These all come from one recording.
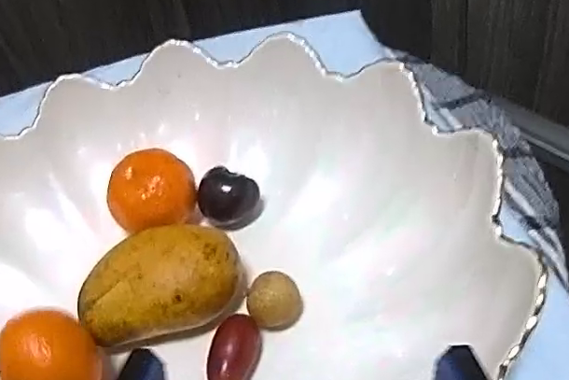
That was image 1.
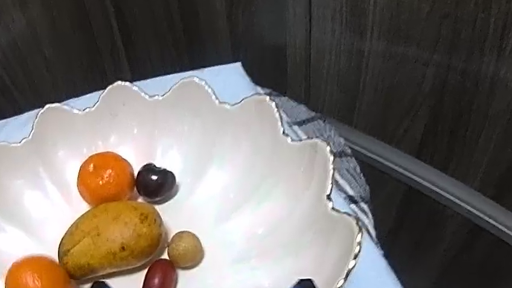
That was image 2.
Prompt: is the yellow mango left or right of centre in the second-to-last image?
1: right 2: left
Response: 2: left

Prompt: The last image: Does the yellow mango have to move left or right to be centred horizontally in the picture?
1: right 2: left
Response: 1: right

